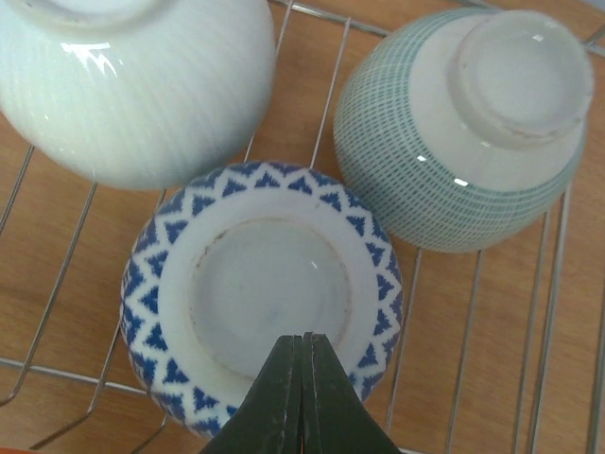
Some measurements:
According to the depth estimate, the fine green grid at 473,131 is 5.1 inches from the camera.
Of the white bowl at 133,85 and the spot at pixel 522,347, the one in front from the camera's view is the white bowl at 133,85.
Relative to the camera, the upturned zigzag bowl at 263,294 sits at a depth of 4.5 inches.
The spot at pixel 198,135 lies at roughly 4.7 inches from the camera.
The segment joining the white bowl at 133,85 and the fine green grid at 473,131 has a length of 4.4 inches.
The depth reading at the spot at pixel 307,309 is 4.5 inches.
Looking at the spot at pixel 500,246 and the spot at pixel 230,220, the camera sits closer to the spot at pixel 230,220.
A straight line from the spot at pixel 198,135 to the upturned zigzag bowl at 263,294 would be 2.2 inches long.
